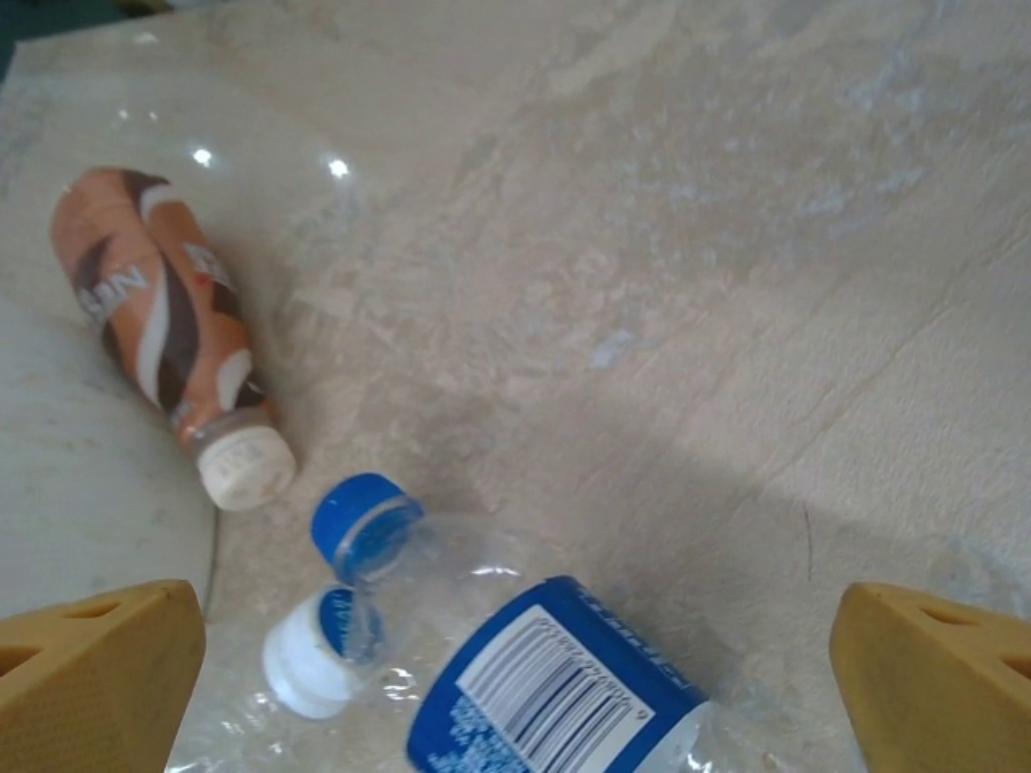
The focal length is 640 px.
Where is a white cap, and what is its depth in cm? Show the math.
Position in the image: (248, 466)
Edges: (206, 488), (288, 447)
Size in pixels = √((288 − 206)² + (488 − 447)²) = 92 px
True size ≈ 3.2 cm
Distance = focal length × true size / size in pixels = 640 × 3.2 / 92 = 22.3 cm
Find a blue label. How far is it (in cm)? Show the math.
Position in the image: (351, 627)
Edges: (322, 599), (375, 651)
Size in pixels = √((375 − 322)² + (651 − 599)²) = 74 px
True size ≈ 2.1 cm
Distance = focal length × true size / size in pixels = 640 × 2.1 / 74 = 18.2 cm
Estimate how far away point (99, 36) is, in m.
0.461
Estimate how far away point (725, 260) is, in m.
0.183
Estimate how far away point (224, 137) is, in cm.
33.9
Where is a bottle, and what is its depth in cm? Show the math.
Position in the image: (152, 285)
Edges: (120, 367), (237, 302)
Size in pixels = √((237 − 120)² + (367 − 302)²) = 134 px
True size ≈ 5.1 cm
Distance = focal length × true size / size in pixels = 640 × 5.1 / 134 = 24.4 cm
